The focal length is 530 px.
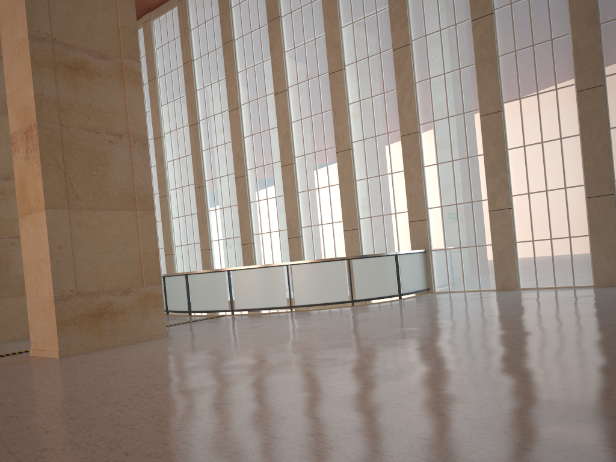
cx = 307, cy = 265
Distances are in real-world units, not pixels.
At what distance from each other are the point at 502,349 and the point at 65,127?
36.6ft

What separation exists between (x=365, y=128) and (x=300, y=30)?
19.9 ft

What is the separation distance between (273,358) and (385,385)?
324 centimetres

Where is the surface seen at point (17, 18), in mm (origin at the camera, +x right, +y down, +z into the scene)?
(-6968, -5930, 12752)

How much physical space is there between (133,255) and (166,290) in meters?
8.84

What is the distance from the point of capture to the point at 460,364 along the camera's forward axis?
7.73 metres

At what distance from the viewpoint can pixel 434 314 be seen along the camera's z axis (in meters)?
14.0

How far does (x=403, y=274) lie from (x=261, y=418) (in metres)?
14.5

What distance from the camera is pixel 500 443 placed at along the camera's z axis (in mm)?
4536

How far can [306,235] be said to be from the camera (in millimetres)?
25271

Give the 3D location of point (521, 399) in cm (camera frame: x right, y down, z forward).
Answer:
(230, 144, 575)

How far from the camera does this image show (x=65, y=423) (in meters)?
6.52

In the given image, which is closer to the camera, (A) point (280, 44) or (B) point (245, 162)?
(A) point (280, 44)

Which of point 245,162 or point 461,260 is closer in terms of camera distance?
point 461,260

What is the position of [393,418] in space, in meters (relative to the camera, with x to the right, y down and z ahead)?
(0.88, 1.58, 5.50)

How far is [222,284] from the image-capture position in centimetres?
1994

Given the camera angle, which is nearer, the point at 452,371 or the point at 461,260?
the point at 452,371

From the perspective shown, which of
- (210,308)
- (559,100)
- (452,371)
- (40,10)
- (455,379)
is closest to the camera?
(455,379)

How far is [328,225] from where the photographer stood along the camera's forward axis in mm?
24411

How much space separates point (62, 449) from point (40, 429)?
110 centimetres

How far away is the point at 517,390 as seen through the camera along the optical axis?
241 inches

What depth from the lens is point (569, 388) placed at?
5.99 metres

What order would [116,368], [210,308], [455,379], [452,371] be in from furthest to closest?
[210,308], [116,368], [452,371], [455,379]
